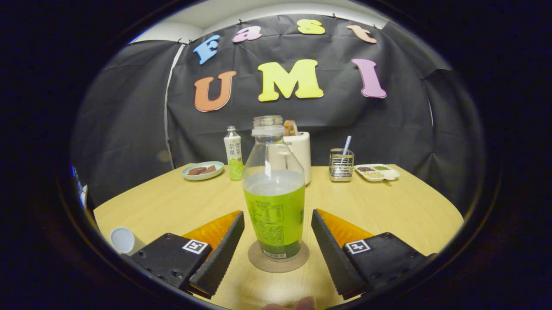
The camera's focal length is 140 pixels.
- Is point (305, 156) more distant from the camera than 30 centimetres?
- yes
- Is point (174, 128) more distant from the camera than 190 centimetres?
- no
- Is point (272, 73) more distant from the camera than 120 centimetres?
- no
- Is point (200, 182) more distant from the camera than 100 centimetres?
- no
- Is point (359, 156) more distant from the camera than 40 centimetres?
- yes
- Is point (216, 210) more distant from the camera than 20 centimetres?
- yes
